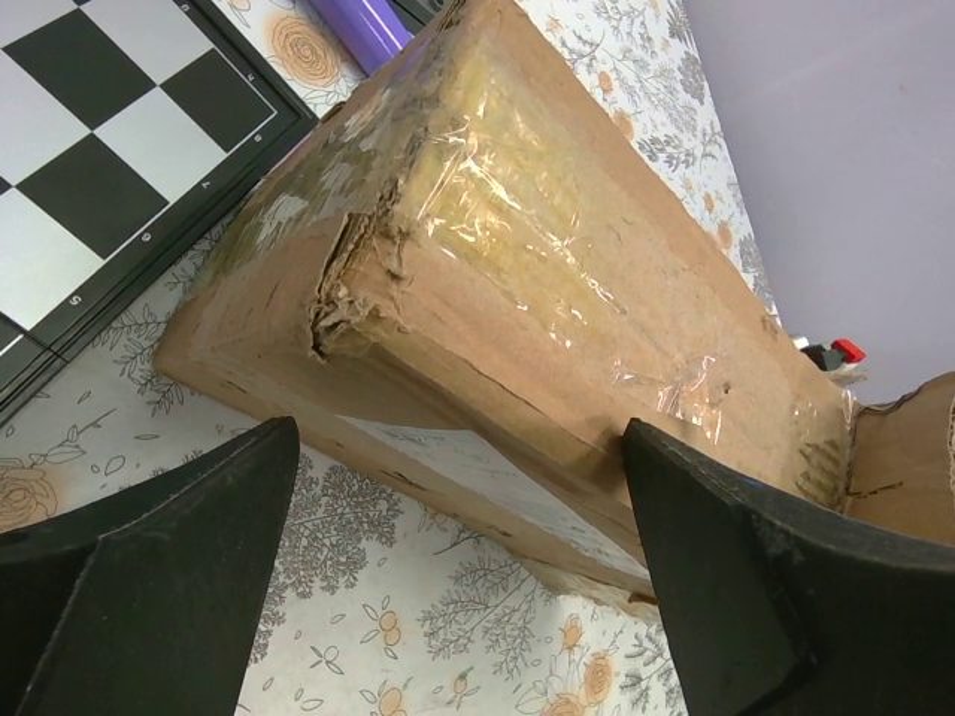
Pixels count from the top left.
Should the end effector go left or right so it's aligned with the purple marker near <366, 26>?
left
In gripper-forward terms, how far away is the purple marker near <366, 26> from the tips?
The purple marker near <366, 26>: 24.9 centimetres.
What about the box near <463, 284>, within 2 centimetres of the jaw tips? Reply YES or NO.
NO
